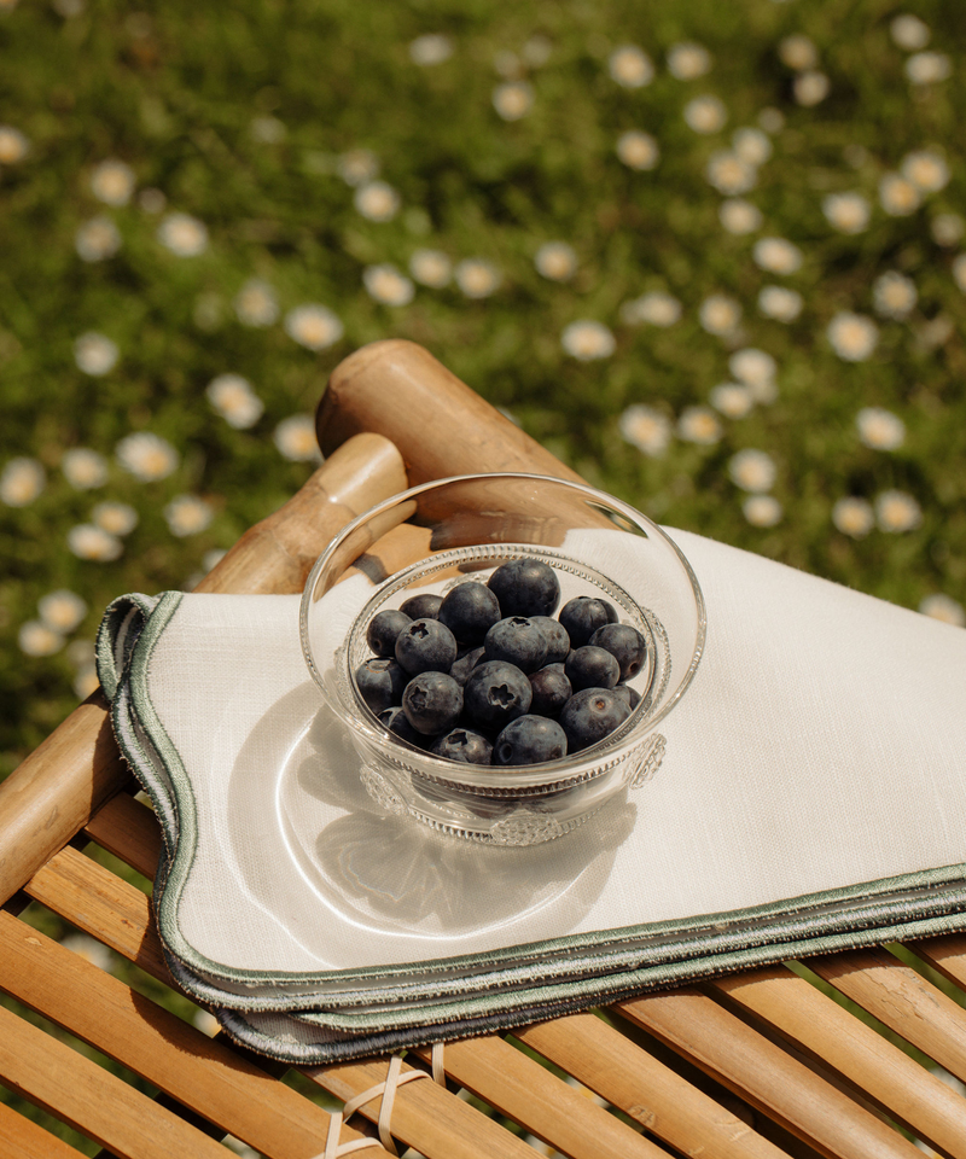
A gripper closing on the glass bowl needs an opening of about 9.2 cm.
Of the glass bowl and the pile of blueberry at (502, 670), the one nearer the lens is the pile of blueberry.
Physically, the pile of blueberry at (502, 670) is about 6.7 cm in length.
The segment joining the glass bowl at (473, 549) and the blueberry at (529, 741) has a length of 7.5 cm.
